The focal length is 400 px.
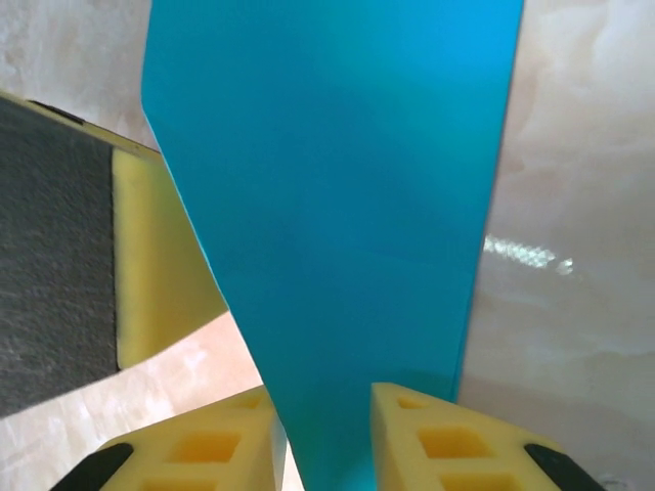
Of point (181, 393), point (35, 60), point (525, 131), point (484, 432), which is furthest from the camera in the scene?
point (35, 60)

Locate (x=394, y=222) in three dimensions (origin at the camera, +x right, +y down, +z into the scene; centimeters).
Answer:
(1.6, -0.7, 9.7)

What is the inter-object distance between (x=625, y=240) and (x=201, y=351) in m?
0.138

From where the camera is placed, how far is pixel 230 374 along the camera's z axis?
145 mm

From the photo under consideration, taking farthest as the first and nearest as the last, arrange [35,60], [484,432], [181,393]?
1. [35,60]
2. [181,393]
3. [484,432]

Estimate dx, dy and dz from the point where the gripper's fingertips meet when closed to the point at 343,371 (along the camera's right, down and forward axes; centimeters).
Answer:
(0.3, -0.6, 0.4)

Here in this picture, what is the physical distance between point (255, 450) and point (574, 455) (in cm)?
6.8

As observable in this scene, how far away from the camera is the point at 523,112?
0.091 metres

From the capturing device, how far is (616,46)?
8.1cm

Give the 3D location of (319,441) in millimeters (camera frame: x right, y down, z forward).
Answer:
(-2, 46, 95)

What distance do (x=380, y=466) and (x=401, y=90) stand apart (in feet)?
0.278

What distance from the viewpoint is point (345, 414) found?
9.5cm

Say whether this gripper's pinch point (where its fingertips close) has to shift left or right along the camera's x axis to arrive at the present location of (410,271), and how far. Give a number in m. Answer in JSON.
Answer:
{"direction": "right", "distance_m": 0.019}

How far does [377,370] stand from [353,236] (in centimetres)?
3.4

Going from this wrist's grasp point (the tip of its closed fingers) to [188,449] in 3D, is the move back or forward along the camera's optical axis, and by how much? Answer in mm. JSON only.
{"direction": "back", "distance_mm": 23}

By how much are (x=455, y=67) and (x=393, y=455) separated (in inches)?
3.30

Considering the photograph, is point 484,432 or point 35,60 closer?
point 484,432

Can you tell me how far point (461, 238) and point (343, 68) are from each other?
51mm

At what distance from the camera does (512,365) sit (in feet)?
0.299

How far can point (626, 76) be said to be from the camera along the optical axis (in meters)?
0.080

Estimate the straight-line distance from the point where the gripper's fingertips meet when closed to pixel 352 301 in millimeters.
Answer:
24

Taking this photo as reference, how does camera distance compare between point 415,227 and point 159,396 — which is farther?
point 159,396

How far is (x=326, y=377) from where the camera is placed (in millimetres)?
96

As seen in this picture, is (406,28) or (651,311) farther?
(406,28)

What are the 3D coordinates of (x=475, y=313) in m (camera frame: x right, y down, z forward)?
(0.035, 0.015, 0.096)

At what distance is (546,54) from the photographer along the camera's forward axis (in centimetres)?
8.8

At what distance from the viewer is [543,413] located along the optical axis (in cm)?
8.7
